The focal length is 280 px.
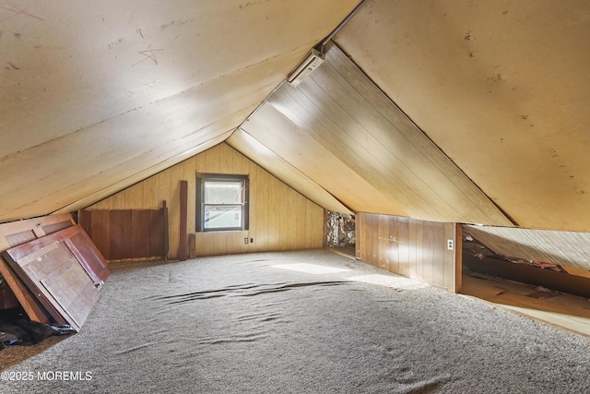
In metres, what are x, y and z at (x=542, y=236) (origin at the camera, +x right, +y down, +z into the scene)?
(2.18, 0.35, 2.46)

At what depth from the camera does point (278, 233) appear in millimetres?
5492

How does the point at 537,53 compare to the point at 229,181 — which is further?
the point at 229,181

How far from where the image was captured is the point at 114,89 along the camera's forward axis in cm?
102

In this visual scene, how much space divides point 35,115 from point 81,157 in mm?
801

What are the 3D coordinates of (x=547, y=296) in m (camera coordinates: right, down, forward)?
(2.75, 1.08, 3.04)

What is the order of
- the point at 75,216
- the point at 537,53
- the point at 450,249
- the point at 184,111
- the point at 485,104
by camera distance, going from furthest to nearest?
the point at 75,216
the point at 450,249
the point at 184,111
the point at 485,104
the point at 537,53

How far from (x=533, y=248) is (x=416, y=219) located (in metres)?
1.17

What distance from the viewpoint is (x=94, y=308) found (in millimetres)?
2553

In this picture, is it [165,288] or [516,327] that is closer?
[516,327]

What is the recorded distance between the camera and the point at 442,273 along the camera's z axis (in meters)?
3.22

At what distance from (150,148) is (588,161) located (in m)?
2.90

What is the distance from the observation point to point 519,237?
272cm

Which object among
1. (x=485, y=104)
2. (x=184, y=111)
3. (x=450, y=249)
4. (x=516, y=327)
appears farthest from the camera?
(x=450, y=249)

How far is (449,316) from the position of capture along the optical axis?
96.3 inches

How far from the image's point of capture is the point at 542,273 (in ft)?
10.9

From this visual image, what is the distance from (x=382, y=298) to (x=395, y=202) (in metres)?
1.19

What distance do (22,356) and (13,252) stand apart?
2.62 ft

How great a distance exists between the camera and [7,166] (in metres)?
1.15

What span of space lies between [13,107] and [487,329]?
2981 mm

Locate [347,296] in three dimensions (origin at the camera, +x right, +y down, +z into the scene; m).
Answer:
(0.54, 1.04, 2.92)

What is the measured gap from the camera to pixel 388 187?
3.14 m

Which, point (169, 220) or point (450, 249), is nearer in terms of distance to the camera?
point (450, 249)
